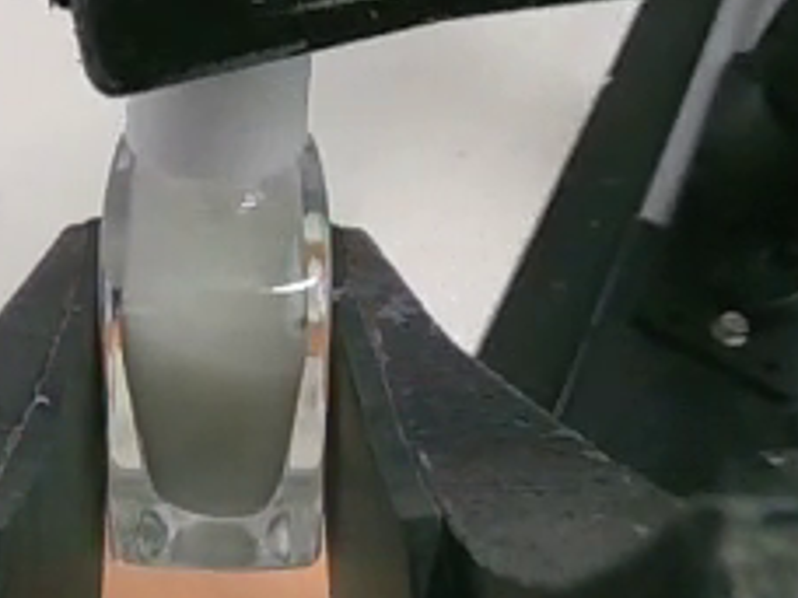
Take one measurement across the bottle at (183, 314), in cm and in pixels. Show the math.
Actual size ~ 1.9 cm
Endpoints: (103, 314), (327, 314)
Size in the image = 327 - 103 = 224 px
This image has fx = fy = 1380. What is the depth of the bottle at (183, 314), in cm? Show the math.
Depth = focal length * actual size / size in the image = 1380 * 1.9 / 224 = 11.7 cm
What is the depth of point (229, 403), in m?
0.12
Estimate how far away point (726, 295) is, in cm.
56.3
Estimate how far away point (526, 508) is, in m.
0.08
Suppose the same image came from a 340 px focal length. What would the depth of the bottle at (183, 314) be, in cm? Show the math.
Depth = focal length * actual size / size in the image = 340 * 1.9 / 224 = 2.9 cm
